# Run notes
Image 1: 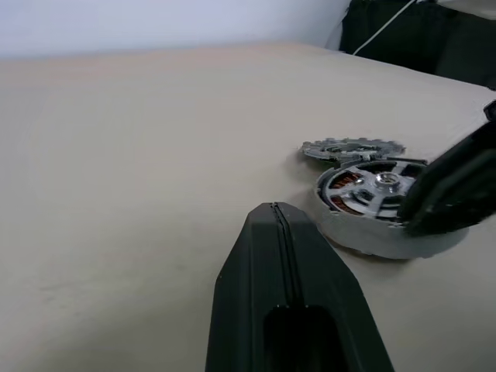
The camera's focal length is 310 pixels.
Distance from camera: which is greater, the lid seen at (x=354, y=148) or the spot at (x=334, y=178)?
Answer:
The lid seen at (x=354, y=148).
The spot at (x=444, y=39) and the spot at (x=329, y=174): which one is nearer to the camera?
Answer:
The spot at (x=329, y=174).
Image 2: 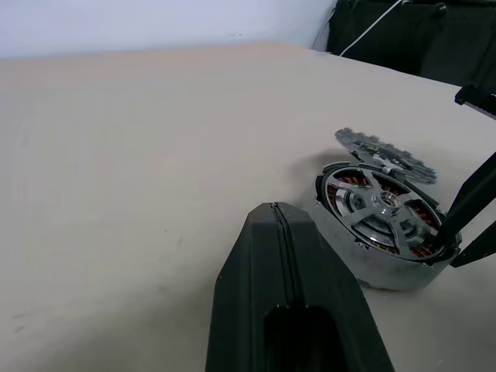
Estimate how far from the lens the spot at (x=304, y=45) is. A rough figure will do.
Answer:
37 inches.
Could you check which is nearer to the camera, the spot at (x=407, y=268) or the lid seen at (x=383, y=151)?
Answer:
The spot at (x=407, y=268).
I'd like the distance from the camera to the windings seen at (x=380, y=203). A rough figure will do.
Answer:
7 inches.
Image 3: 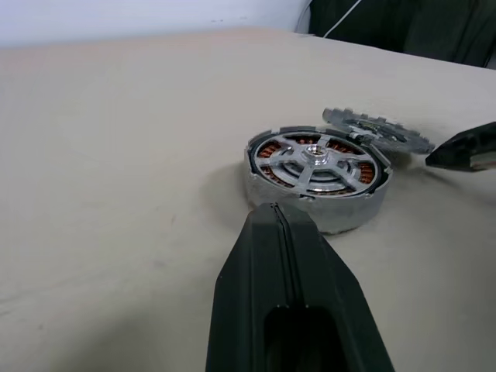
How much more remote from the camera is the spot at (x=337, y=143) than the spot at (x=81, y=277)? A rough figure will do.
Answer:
3 inches.
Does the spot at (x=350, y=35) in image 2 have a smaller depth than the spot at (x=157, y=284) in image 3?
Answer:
No.
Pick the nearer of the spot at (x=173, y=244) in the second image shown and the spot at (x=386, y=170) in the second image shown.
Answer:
The spot at (x=173, y=244) in the second image shown.
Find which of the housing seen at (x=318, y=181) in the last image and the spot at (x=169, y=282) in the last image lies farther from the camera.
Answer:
The housing seen at (x=318, y=181) in the last image.
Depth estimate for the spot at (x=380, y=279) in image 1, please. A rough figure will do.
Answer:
7 inches.
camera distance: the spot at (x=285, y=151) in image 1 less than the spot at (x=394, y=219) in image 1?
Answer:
No.
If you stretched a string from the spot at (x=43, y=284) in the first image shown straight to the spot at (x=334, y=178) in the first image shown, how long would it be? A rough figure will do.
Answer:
7 inches.
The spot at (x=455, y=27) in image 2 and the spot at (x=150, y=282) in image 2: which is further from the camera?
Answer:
The spot at (x=455, y=27) in image 2.
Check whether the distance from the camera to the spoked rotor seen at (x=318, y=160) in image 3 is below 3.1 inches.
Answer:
No.
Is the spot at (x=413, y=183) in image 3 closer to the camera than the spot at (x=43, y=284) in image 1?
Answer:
No.
